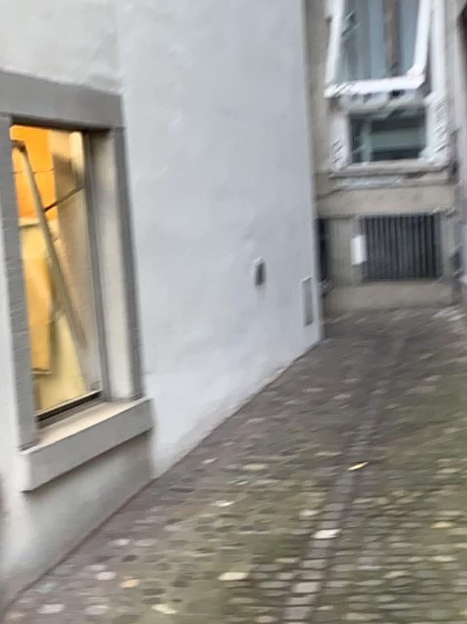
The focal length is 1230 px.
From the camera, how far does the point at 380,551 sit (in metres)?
4.38

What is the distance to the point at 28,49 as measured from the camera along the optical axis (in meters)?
4.52

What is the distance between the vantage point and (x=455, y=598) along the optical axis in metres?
3.91

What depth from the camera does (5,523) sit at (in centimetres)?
411
